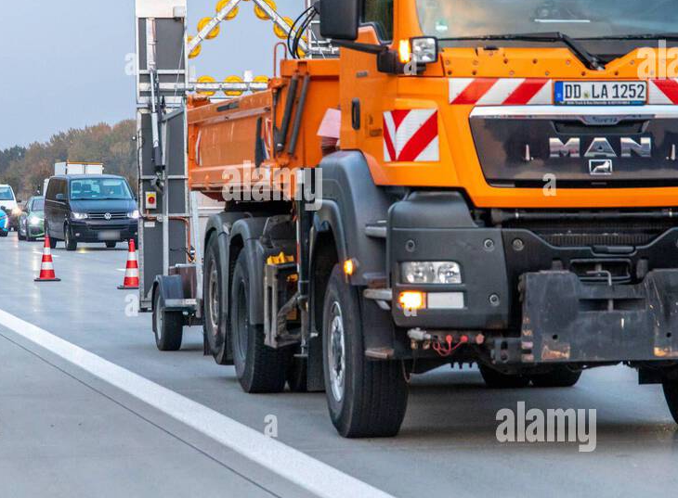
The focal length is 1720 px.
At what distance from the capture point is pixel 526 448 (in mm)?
10017

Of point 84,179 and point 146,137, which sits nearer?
point 146,137

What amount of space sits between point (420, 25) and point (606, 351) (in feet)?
6.69

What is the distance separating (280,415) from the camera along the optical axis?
1155 centimetres

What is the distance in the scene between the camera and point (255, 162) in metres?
12.6

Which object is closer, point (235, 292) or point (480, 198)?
point (480, 198)

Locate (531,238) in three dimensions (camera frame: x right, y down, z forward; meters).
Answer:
(1.04, -0.06, 9.37)

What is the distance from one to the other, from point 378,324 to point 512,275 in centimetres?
85

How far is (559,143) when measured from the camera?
30.6 ft

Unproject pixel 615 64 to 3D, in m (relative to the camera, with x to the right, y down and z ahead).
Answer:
(1.49, -1.00, 9.36)

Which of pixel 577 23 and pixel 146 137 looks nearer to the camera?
pixel 577 23

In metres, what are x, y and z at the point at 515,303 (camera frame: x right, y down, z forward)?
(0.96, 0.30, 9.41)

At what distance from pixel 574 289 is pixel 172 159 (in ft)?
25.9

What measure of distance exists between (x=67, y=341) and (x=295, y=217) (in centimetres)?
612

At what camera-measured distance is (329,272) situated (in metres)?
11.0

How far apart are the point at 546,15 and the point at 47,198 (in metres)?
37.8

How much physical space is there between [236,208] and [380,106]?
4.35 m

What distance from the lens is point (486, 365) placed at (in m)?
12.6

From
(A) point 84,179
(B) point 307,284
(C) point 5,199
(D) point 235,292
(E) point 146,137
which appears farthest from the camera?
(C) point 5,199

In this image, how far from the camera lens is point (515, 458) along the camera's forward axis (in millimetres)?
9614

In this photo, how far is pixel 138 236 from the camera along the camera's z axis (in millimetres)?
17403

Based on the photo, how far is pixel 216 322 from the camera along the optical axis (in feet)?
46.5

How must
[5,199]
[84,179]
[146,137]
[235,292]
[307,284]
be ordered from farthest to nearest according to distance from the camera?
[5,199] > [84,179] > [146,137] > [235,292] > [307,284]
